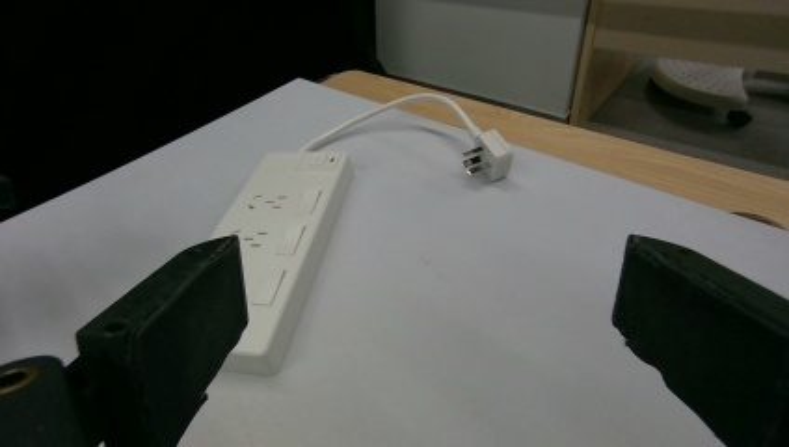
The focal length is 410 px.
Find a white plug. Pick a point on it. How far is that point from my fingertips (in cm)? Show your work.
Where the fingertips would meet: pixel (425, 246), depth ~ 11.2 cm
White plug: pixel (488, 159), depth ~ 34.9 cm
Forward = object depth - fingertip depth = 34.9 - 11.2 = 23.7 cm
Right of the fingertips ~ 7.3 cm
Down from the fingertips ~ -6.2 cm
Distance = sqrt(forward**2 + right**2 + down**2) = sqrt(23.7**2 + 7.3**2 + (-6.2)**2) = 25.6 cm
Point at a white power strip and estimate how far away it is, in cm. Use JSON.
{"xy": [283, 211], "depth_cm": 32.9}
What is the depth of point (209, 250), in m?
0.083
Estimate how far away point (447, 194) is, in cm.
35.7
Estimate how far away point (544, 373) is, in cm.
22.9
